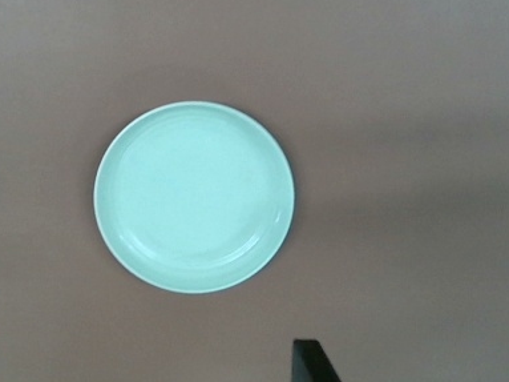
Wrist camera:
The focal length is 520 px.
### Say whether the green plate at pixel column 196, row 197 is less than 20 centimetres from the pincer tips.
no

